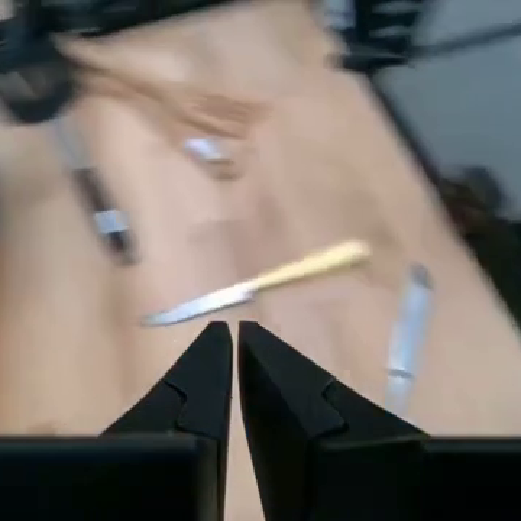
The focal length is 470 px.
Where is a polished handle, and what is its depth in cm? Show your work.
Location: (348, 253)
Endpoints: (253, 289), (367, 246)
Apparent span = √((367 − 253)² + (289 − 246)²) = 122 px
Real span ≈ 11.8 cm
Depth = focal length × real span ÷ apparent span = 470 × 11.8 ÷ 122 = 45.5 cm
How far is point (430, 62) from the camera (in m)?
1.706
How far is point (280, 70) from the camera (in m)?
0.584
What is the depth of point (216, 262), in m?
0.460
